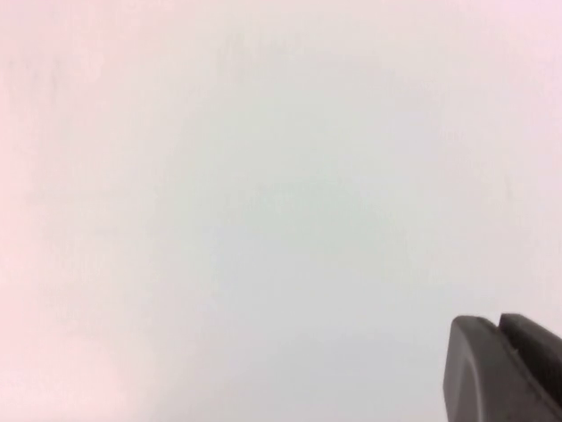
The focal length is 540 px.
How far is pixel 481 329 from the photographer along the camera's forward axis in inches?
4.05

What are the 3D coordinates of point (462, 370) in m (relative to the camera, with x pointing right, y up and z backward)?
(0.035, -0.030, -0.104)

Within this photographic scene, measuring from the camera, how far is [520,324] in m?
0.108

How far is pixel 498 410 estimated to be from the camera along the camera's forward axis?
0.075 metres

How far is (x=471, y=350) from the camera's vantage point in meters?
0.097

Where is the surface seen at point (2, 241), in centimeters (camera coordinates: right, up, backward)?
(-25.5, -2.8, -50.1)

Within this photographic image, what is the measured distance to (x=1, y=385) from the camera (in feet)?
1.686

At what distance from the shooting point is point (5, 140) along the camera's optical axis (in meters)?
0.490

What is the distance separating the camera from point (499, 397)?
79 millimetres

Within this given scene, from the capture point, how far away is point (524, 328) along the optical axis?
0.345 feet

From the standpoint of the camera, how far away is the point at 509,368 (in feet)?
0.288

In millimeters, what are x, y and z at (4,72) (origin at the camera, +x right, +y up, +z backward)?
(-242, 121, -481)
